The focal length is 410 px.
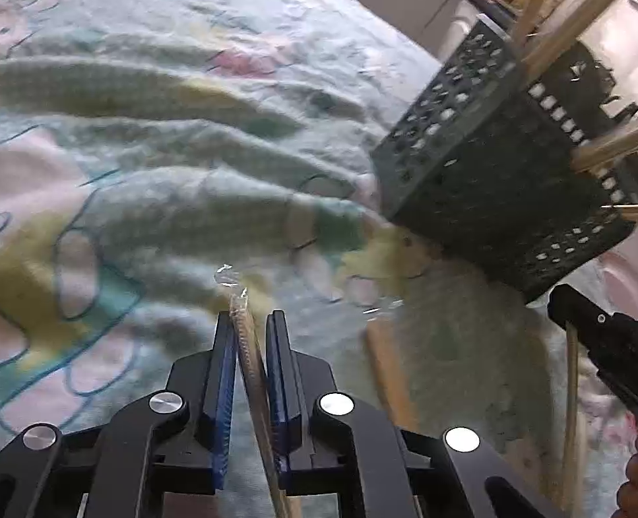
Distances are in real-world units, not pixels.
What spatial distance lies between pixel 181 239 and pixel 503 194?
0.597 ft

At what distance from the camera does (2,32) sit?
13.6cm

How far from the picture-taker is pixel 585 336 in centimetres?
21.2

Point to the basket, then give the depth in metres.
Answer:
(481, 165), 0.205 metres

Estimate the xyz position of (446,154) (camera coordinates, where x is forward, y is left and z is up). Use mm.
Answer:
(201, -68, 53)

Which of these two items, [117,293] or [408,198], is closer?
[117,293]

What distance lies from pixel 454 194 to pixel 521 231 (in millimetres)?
66

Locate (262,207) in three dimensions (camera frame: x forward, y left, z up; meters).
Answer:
(0.170, 0.024, 0.022)

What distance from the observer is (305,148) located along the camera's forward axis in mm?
225

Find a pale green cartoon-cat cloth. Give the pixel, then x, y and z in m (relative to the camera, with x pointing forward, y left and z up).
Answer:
(19,178), at (0.112, 0.103, 0.027)

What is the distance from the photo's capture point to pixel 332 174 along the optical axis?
217 mm

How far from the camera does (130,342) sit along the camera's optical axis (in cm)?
11.3

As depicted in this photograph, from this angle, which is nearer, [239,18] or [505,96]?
[505,96]

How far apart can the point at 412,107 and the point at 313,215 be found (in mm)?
116

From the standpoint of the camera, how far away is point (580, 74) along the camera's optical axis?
225mm

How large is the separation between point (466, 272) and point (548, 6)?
0.559ft

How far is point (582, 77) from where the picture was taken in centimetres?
22.6

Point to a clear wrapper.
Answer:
(251,369)

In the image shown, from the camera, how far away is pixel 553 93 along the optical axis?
23.8 cm

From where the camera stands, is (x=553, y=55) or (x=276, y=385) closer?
(x=276, y=385)
